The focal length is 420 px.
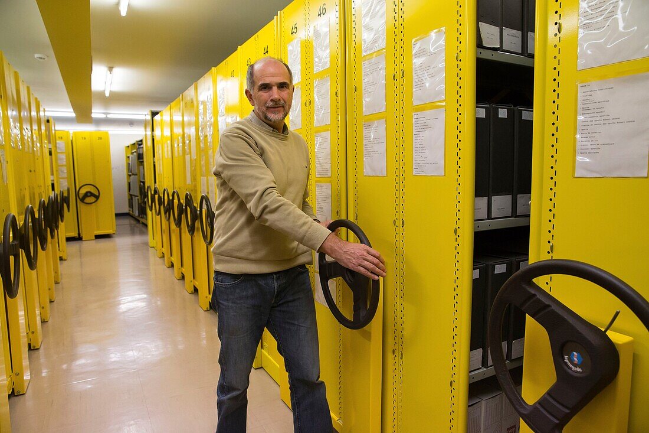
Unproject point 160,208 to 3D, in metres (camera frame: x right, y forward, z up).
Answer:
(-2.51, 6.46, 0.13)

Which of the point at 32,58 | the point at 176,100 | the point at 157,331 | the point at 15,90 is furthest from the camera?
the point at 32,58

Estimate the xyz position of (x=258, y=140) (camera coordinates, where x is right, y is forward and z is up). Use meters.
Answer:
(-0.26, 1.63, 0.29)

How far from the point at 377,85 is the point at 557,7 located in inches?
28.8

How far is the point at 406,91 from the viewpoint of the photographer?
5.01 feet

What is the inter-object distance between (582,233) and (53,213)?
17.4 ft

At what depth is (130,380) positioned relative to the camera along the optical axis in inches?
115

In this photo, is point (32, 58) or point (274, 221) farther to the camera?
point (32, 58)

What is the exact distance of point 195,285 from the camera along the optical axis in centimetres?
480

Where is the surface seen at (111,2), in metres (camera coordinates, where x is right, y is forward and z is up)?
(-2.35, 4.65, 2.36)

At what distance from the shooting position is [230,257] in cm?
171

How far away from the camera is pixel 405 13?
4.91 feet

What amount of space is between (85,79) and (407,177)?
225 inches

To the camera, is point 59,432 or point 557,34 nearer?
point 557,34

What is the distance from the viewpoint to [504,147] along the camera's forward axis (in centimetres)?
154

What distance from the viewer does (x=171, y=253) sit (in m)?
6.07

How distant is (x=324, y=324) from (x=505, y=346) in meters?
0.91

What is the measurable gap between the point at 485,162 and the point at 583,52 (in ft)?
1.79

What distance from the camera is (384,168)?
168cm

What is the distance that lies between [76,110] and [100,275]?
424 cm

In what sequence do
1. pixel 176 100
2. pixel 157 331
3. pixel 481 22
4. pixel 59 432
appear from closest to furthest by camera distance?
pixel 481 22 → pixel 59 432 → pixel 157 331 → pixel 176 100

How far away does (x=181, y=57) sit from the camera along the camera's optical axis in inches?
276

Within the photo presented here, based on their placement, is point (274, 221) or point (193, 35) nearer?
point (274, 221)
